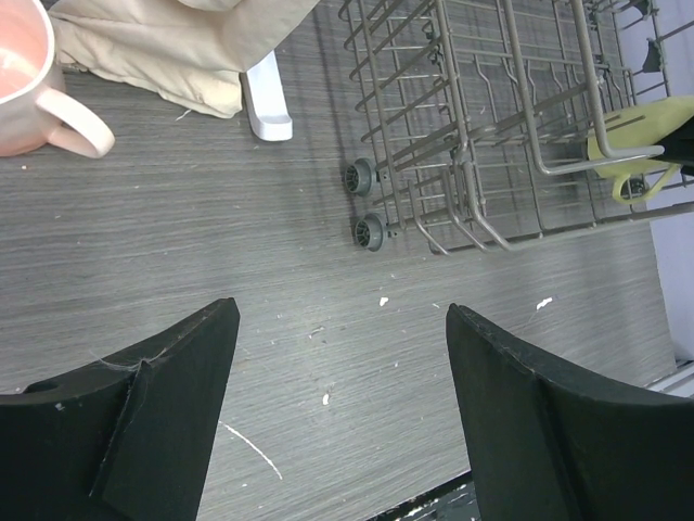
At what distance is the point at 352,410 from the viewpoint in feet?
1.258

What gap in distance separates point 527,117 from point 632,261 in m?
0.512

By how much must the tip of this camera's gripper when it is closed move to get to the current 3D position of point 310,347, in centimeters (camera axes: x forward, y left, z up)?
(22.2, 3.0, -5.8)

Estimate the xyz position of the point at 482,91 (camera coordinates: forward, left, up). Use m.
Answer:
(0.512, -0.164, 0.207)

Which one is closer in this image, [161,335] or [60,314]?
[161,335]

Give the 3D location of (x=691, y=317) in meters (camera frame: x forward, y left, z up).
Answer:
(0.686, -0.564, -0.091)

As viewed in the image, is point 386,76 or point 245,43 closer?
point 245,43

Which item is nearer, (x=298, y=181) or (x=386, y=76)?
(x=298, y=181)

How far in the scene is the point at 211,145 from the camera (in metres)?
0.351

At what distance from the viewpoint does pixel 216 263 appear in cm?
34.2

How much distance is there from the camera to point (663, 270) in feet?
2.199

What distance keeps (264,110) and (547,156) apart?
1.306 ft

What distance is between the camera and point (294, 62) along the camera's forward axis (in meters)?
0.396

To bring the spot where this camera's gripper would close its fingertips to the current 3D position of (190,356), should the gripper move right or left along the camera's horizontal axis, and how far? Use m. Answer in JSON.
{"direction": "left", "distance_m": 0.037}

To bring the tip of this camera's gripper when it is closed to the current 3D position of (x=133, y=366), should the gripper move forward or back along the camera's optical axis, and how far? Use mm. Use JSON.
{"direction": "back", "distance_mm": 63}

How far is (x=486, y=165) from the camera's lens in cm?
49.6

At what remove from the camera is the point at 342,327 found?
38.8cm

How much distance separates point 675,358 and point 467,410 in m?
0.710

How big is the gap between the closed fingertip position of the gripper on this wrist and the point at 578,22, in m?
0.185

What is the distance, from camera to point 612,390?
0.075 m

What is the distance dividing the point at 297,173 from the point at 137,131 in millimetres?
133

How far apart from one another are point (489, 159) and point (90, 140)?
41.5 centimetres

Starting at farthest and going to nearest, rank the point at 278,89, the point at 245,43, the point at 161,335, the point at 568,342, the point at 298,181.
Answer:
the point at 568,342
the point at 298,181
the point at 278,89
the point at 245,43
the point at 161,335

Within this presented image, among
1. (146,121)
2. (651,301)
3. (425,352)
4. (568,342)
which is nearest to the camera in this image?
(146,121)

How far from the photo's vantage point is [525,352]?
98mm

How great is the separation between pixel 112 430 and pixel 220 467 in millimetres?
293

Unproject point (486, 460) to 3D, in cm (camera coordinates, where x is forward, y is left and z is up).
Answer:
(10.9, -3.6, -5.1)
